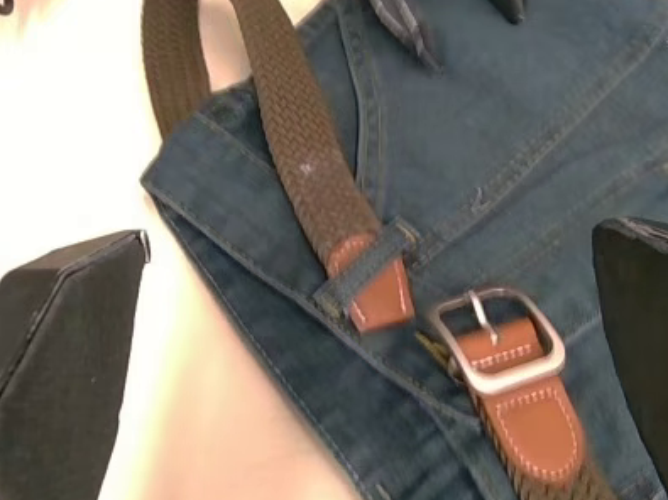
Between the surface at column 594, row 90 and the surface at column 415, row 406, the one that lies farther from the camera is the surface at column 594, row 90.
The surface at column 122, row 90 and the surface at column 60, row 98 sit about 0.033 m from each other.
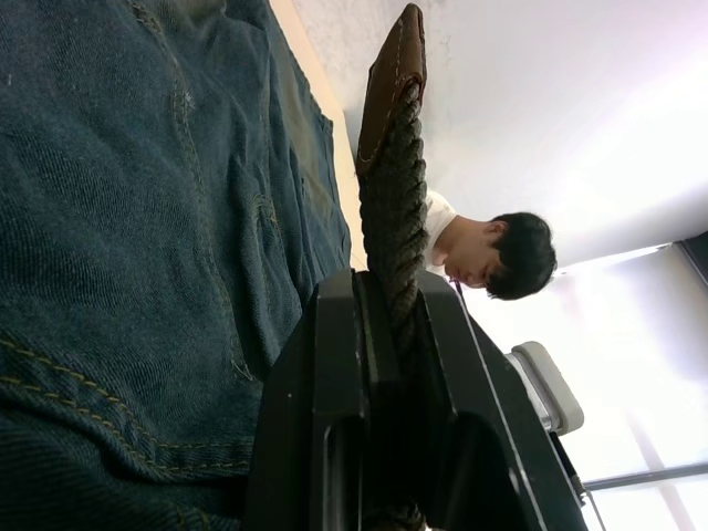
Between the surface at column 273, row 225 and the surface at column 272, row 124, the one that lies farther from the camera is the surface at column 272, row 124.
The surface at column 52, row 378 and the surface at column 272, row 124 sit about 0.266 m from each other.
